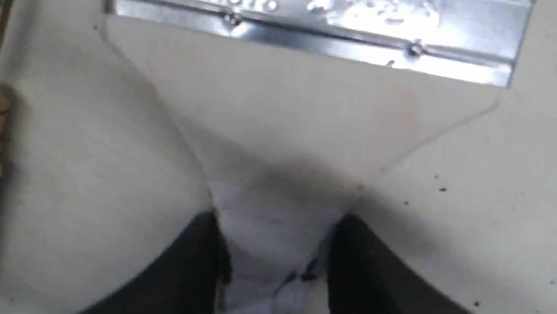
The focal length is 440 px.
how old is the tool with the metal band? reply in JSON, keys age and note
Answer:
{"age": null, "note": "can't tell its age from the photo"}
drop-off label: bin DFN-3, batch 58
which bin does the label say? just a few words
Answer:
bin DFN-3
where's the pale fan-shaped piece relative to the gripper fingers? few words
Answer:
its narrow end is between them
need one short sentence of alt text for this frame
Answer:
Two dark gripper fingers at a pale, flared tool with a shiny metal band, over a light speckled surface.
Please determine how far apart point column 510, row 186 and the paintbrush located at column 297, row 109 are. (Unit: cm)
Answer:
5.7cm
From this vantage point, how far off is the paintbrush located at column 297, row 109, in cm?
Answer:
10.1cm
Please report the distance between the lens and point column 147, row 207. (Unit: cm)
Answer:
10.9cm
